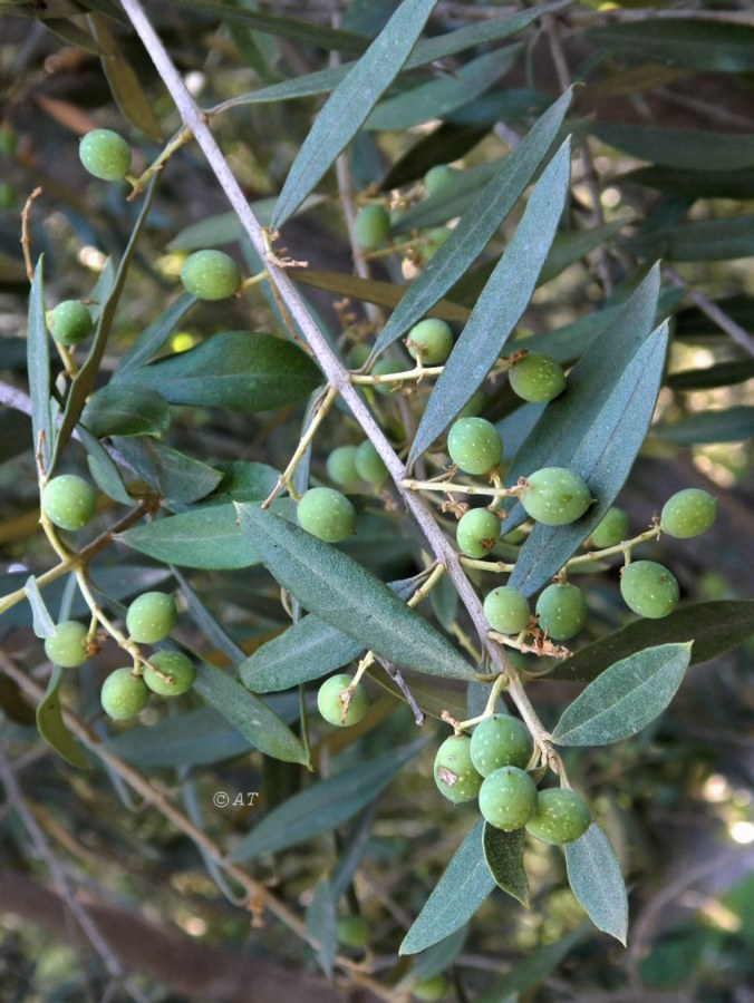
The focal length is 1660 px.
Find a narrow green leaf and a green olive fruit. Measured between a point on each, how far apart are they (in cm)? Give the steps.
Narrow green leaf: pixel (499, 304), depth ≈ 27.2 cm
Green olive fruit: pixel (456, 770), depth ≈ 25.7 cm
Gap in the image plane ≈ 7.5 cm
Depth gap = 27.2 − 25.7 = 1.5 cm
Straight-line distance = √(gap in the image plane² + depth gap²) = √(7.5² + 1.5²) = 7.6 cm
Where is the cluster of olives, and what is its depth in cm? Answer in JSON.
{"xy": [506, 782], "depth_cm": 23.7}
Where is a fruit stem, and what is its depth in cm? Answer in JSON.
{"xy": [302, 446], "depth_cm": 27.6}
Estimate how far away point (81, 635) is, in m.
0.287
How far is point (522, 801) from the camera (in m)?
0.237
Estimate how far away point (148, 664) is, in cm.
28.4
